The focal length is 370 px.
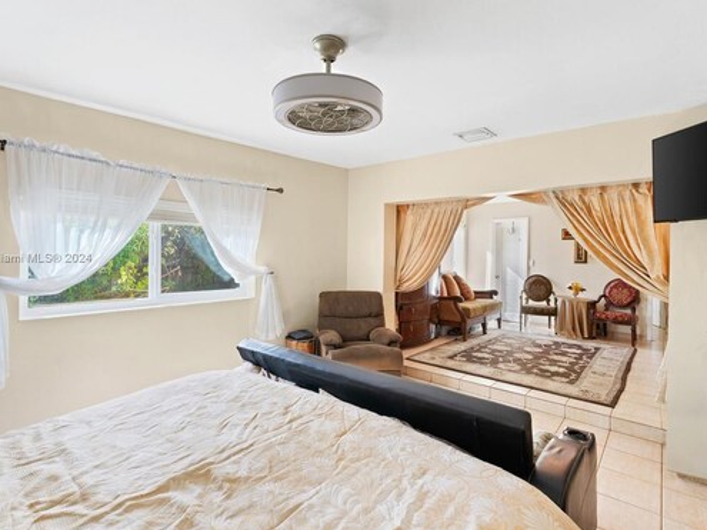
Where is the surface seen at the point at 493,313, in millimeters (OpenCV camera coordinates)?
(2274, 776, 5888)

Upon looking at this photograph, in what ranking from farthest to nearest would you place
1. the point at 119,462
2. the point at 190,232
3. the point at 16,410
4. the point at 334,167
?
the point at 334,167 > the point at 190,232 > the point at 16,410 > the point at 119,462

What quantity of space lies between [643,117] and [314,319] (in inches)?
138

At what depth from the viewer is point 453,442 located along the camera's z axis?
1.55 meters

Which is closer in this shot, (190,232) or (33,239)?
(33,239)

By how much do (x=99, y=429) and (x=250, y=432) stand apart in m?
0.62

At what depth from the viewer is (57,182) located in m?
2.52

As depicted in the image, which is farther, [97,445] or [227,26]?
[227,26]

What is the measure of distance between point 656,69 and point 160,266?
3695 mm

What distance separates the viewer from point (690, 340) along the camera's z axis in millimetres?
2392

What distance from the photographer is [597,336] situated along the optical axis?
5636 mm

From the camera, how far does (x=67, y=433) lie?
1.49m

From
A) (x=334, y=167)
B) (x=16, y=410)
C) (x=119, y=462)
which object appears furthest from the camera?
(x=334, y=167)

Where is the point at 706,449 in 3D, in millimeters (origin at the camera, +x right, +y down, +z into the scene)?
(2278, 1184, 2318)

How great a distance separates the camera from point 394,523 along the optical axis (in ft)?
3.20

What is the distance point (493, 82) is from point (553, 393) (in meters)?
2.76

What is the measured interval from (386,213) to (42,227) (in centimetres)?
306

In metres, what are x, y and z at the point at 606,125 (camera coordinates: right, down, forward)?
(1.98, -1.09, 2.78)

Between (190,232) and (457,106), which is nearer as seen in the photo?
(457,106)

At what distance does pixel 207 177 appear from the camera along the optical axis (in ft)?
10.7

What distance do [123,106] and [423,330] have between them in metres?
4.10

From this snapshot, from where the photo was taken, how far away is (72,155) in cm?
257

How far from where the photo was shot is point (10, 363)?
243cm
